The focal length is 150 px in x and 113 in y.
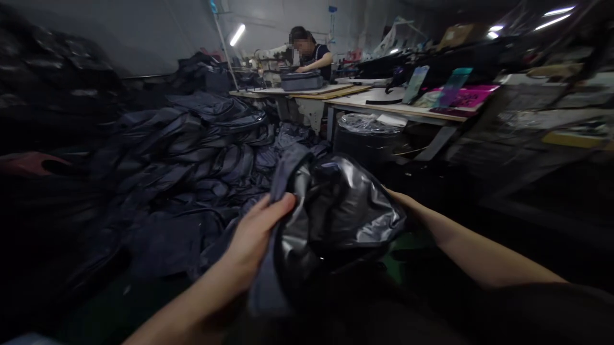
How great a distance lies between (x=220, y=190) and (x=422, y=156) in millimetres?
1329

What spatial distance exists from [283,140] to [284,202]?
1.144m

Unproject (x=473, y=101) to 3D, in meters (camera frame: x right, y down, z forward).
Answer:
(0.755, -0.448, 0.702)

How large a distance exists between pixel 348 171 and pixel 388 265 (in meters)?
0.833

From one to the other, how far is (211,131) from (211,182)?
479 mm

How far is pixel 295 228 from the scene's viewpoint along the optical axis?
0.164 metres

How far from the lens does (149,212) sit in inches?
40.10

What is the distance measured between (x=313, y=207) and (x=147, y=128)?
1.340 m

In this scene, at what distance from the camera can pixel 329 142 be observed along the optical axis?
1.312m

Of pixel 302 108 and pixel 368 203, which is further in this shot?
pixel 302 108

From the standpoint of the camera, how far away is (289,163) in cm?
20.0

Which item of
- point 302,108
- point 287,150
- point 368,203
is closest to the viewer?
point 287,150

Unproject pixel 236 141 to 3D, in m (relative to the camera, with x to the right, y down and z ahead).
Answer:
(-0.581, -0.332, 1.168)

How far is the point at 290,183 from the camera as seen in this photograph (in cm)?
18.6

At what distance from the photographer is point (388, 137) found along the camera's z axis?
2.700 ft

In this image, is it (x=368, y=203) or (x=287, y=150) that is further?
(x=368, y=203)

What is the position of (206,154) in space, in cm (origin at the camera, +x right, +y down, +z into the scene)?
(-76.6, -18.9, 110.5)

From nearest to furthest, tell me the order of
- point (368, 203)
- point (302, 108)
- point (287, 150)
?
point (287, 150) → point (368, 203) → point (302, 108)

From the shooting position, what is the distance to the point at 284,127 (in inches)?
51.43

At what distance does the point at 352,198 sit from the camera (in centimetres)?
34.7

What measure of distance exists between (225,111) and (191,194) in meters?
0.843

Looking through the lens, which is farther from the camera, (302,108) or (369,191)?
(302,108)

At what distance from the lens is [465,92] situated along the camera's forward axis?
2.408 ft
